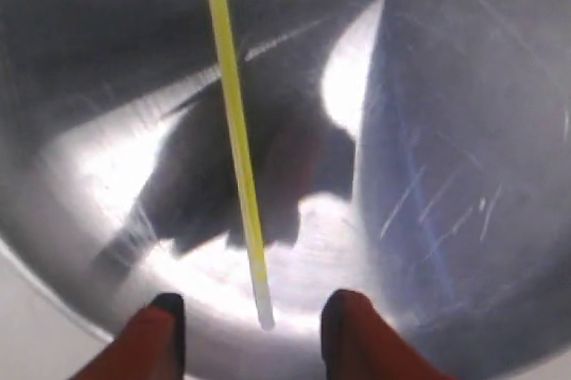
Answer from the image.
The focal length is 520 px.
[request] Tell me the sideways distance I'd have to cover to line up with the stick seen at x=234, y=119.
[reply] 0.007 meters to the left
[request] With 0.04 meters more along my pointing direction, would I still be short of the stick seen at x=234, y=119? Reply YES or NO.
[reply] YES
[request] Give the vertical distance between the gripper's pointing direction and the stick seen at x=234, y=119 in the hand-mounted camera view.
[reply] 0.038 meters up
